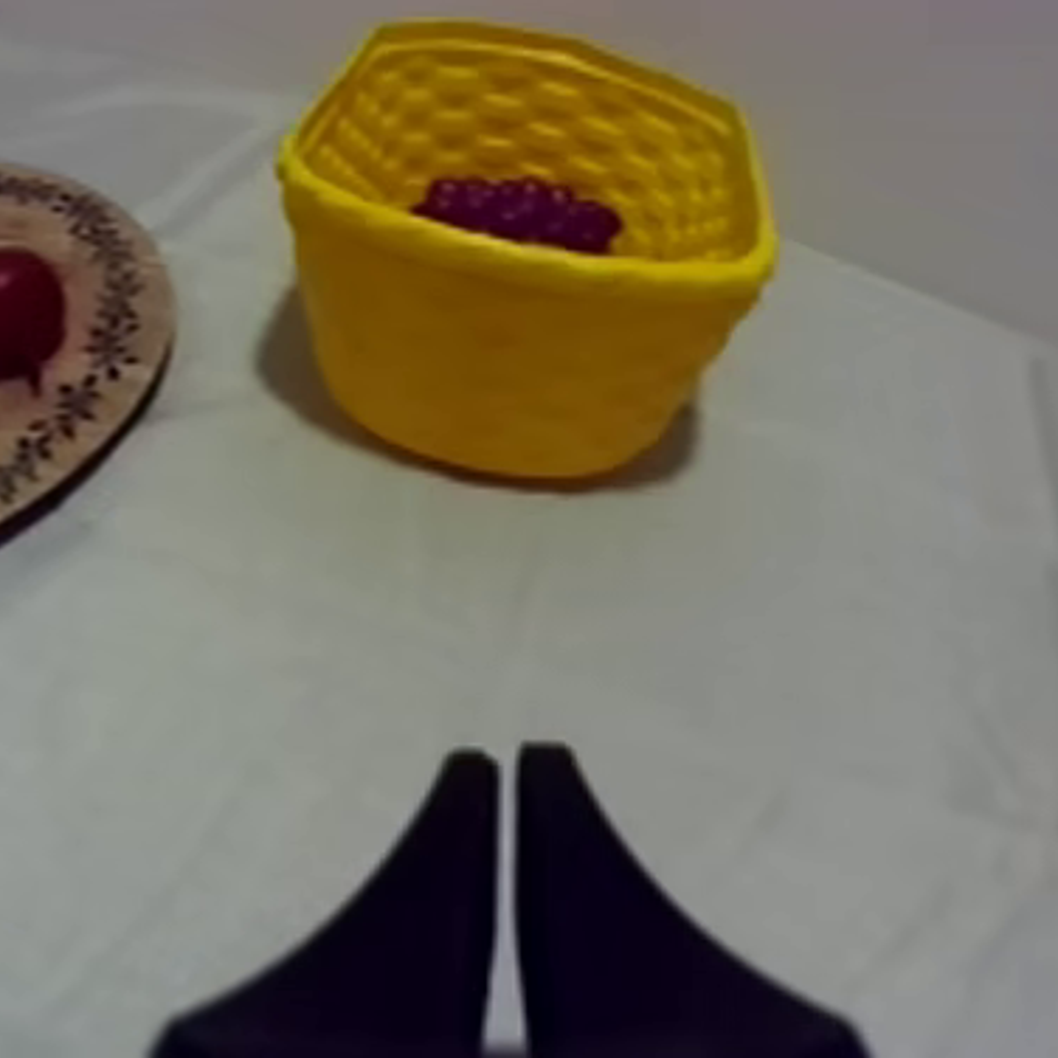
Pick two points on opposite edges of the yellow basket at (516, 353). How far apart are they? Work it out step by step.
True size ≈ 16.4 cm
Opposite edges: (280, 161), (728, 336)
Apparent size = √((728 − 280)² + (336 − 161)²) = 481 px
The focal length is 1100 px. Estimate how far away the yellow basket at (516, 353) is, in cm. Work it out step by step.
Distance from the camera = focal length × true size / apparent size = 1100 × 16.4 / 481 = 37.5 cm
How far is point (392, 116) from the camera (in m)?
0.476
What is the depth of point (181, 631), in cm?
32.8
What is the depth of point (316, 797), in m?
0.297
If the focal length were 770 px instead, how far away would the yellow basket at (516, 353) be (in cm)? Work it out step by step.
Distance from the camera = focal length × true size / apparent size = 770 × 16.4 / 481 = 26.3 cm
